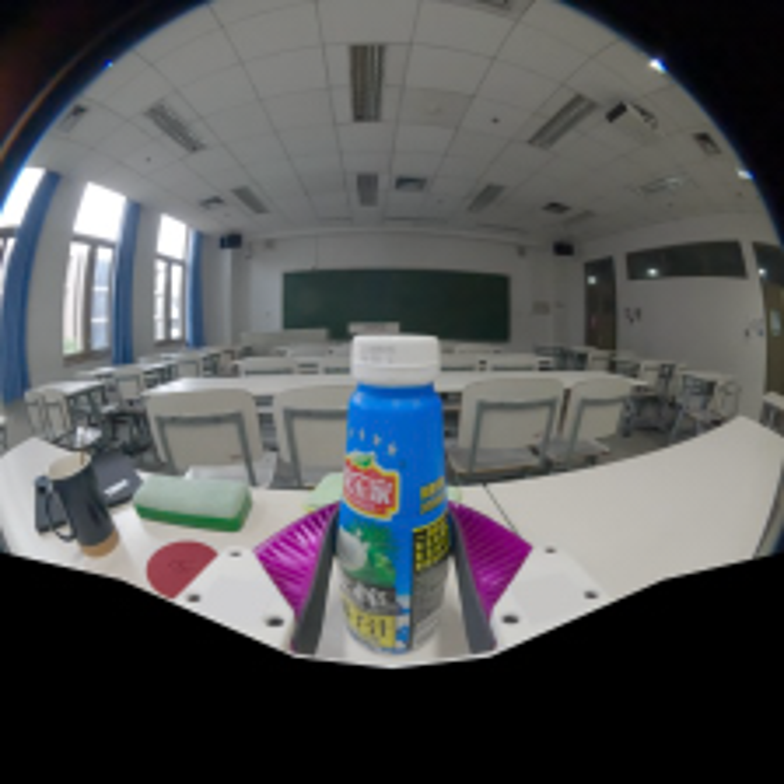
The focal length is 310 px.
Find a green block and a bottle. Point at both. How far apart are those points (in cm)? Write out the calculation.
Green block: at (218, 505), depth ≈ 28.8 cm
Bottle: at (393, 523), depth ≈ 11.1 cm
Offset across the image ≈ 21.2 cm
Depth offset = 28.8 - 11.1 = 17.7 cm
Straight-line distance = sqrt(offset across the image^2 + depth offset^2) = sqrt(21.2^2 + 17.7^2) = 27.6 cm
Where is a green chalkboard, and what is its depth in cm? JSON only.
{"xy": [449, 306], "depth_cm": 573.5}
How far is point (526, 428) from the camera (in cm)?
111.8
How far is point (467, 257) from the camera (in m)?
5.65
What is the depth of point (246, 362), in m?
1.95
